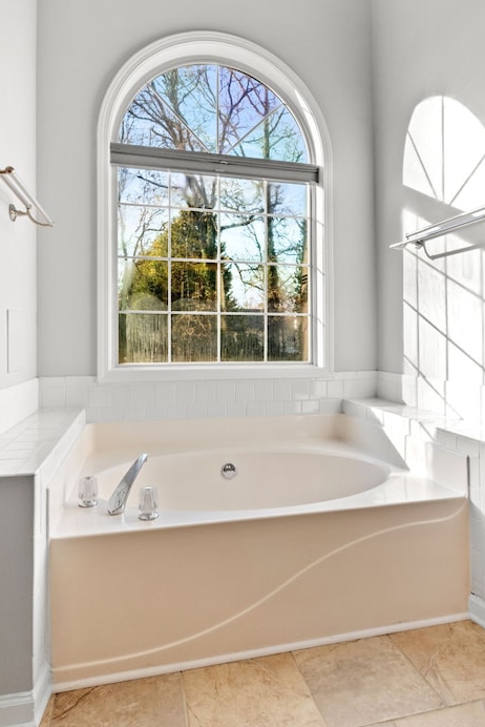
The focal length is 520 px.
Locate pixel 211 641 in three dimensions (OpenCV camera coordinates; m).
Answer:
(-0.09, 0.80, 1.57)

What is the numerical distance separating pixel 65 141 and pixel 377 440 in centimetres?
200

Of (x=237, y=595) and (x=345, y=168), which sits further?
(x=345, y=168)

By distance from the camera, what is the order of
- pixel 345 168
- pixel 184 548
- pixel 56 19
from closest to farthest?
pixel 184 548, pixel 56 19, pixel 345 168

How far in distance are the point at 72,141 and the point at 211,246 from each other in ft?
2.71

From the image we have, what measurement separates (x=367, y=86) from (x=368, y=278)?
1050 millimetres

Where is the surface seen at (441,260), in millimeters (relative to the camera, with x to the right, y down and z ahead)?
(873, -457, 2235)

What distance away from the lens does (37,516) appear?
1.34 m

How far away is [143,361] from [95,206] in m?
0.78

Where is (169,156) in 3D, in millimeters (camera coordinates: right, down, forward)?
(-370, -1055, 2554)

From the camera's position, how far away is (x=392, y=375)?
2.63m

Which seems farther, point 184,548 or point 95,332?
point 95,332

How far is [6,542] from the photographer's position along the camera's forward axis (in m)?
1.31

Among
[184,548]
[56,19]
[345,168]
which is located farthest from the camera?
[345,168]

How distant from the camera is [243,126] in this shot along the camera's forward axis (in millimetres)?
2708

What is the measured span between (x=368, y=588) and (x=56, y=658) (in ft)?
3.07

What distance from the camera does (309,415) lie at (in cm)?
269

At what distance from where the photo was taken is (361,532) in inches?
66.2

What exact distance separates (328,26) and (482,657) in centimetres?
287

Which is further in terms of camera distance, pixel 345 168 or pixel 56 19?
pixel 345 168

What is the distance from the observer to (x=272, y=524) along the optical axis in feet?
5.24

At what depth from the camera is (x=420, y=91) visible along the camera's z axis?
91.0 inches

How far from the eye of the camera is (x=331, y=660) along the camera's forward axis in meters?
1.59
